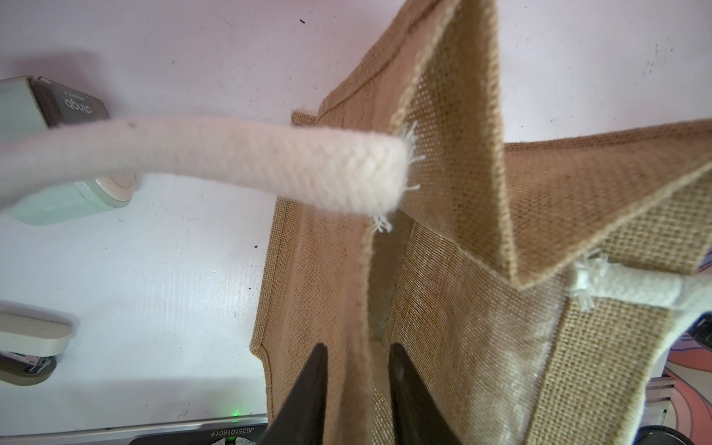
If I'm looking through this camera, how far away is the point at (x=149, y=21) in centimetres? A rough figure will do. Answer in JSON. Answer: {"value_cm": 21}
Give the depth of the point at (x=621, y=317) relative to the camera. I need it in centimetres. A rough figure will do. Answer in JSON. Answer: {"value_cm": 10}
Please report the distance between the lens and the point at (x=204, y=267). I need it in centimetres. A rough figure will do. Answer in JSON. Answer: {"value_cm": 25}
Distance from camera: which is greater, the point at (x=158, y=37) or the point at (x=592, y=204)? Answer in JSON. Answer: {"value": "point at (x=158, y=37)"}
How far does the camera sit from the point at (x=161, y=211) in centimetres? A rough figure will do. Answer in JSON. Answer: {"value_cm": 24}
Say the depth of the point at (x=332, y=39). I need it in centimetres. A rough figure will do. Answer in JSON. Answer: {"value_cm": 25}
